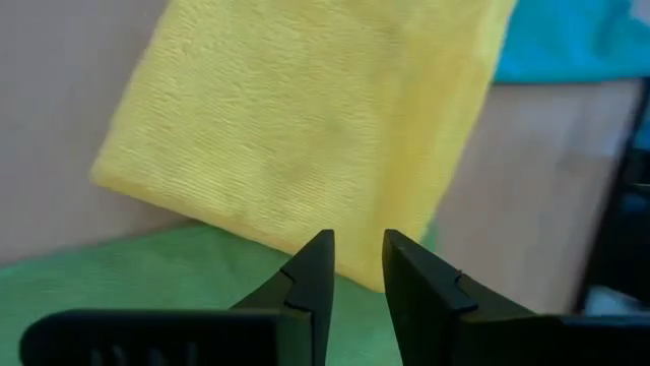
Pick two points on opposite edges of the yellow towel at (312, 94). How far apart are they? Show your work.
Physical span ~ 18.5 cm
Edge pixels: (154, 34), (461, 151)
Span in the image = sqrt((461 - 154)**2 + (151 - 34)**2) = 329 px
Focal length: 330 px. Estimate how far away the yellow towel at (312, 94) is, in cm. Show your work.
Distance = focal length * physical span / span in the image = 330 * 18.5 / 329 = 18.6 cm
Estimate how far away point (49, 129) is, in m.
0.140
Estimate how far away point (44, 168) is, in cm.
14.0
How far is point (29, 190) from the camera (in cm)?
13.8
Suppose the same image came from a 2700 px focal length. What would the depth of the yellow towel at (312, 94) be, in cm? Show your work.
Distance = focal length * physical span / span in the image = 2700 * 18.5 / 329 = 151.8 cm
